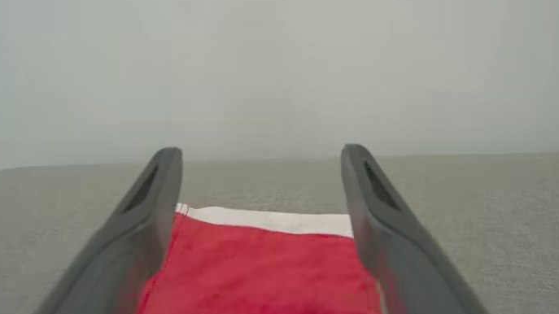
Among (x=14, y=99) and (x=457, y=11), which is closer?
(x=457, y=11)

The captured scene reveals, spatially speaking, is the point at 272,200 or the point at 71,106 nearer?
the point at 272,200

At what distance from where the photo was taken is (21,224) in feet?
1.41

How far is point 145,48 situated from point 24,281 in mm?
407

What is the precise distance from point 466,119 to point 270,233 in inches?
16.30

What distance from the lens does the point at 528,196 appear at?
0.33 metres

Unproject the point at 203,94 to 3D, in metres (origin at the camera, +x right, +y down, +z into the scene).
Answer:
(-0.124, -0.102, 0.646)

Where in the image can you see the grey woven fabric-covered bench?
(528, 248)

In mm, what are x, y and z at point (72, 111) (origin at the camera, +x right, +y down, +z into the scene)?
(-382, -85, 725)

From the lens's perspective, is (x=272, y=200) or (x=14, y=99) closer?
(x=272, y=200)

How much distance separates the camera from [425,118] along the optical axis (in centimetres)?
58.1

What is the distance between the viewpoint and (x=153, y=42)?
62.2cm

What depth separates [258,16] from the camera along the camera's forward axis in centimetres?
56.5

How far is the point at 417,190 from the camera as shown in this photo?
0.37 metres

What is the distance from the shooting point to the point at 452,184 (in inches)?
14.49

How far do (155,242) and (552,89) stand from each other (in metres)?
0.60

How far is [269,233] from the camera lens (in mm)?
278

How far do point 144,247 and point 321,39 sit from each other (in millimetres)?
519
